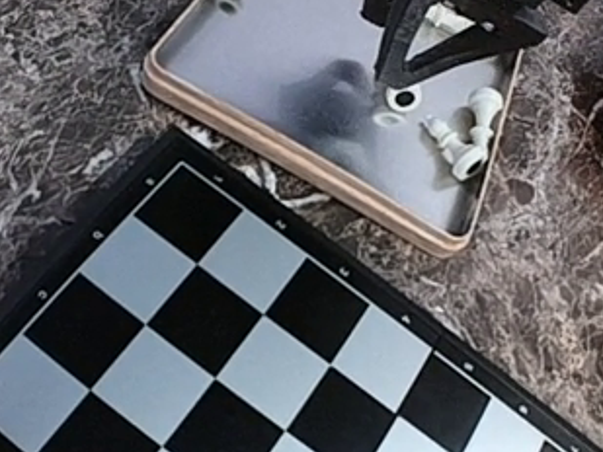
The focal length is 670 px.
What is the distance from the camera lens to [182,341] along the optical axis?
0.236 m

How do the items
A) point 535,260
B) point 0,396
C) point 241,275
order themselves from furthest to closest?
point 535,260
point 241,275
point 0,396

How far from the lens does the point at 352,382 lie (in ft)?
0.815

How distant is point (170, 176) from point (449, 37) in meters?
0.136

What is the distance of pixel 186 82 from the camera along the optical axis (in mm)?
307

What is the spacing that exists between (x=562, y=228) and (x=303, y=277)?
0.160 meters

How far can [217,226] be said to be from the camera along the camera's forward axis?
261mm

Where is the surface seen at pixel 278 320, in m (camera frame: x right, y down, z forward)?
(-0.009, 0.036, 0.251)

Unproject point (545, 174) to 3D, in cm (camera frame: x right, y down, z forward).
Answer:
(13.5, -2.9, 35.4)

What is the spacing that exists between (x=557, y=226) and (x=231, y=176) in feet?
0.585

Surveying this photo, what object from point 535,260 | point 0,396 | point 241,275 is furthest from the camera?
point 535,260

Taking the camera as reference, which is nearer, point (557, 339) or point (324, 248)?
point (324, 248)

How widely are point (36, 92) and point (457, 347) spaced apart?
216mm

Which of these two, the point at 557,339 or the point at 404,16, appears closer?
the point at 404,16

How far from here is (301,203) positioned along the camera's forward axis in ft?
0.977

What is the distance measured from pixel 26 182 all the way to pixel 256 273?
0.104 metres

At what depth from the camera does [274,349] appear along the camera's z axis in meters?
0.245

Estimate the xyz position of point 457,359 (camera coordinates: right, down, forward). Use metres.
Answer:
(0.065, 0.054, 0.267)

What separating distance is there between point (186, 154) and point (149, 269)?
54 millimetres

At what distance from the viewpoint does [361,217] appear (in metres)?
0.304

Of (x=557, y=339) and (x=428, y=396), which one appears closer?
(x=428, y=396)

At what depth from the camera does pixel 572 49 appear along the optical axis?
0.417 meters

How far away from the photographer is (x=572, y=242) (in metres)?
0.338
